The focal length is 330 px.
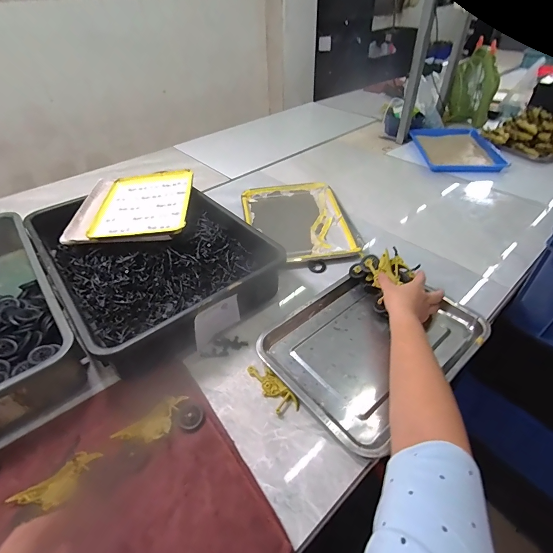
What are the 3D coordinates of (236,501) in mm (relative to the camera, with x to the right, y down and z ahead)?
(-49, 271, 395)

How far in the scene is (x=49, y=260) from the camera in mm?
639

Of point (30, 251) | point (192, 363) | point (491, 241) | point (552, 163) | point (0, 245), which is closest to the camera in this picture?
point (192, 363)

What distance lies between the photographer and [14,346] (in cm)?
54.8

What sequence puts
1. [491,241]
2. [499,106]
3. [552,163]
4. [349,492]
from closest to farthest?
[349,492] < [491,241] < [552,163] < [499,106]

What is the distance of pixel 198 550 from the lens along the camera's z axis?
359 mm

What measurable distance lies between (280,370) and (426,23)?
119.9 cm

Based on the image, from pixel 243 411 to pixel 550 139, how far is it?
1315mm

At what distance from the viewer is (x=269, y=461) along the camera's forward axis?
0.441 meters

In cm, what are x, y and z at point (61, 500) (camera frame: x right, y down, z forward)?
(-26.5, 27.7, 40.5)

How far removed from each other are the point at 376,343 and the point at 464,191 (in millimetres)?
713

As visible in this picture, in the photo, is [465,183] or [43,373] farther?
[465,183]

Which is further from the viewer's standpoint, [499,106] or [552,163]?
[499,106]

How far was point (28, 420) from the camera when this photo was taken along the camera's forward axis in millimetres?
488

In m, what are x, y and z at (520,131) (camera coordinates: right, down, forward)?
(0.870, -0.517, 1.168)

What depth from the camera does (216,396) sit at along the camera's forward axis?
0.509 meters

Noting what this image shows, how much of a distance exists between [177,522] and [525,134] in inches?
58.21

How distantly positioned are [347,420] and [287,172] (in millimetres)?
871

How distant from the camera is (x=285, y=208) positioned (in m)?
0.961

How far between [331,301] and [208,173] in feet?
2.474

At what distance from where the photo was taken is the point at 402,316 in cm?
50.3

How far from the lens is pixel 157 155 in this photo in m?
1.241
